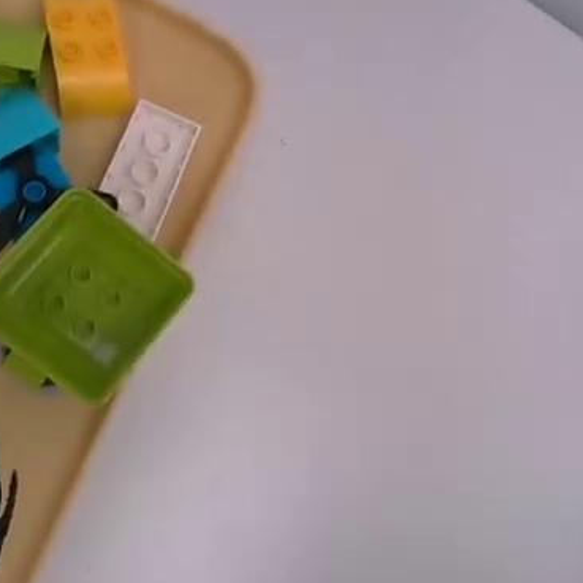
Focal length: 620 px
Measured only along the gripper's pointing direction, how far away from the fingertips is the brown tray at (228, 97) in inches? Reply in plain English.
Roughly 10.1 inches ahead of the tips.
How far to the side of the end effector does the brown tray at (228, 97) lie in inches? Reply in plain English.
1.4 inches to the left, roughly.
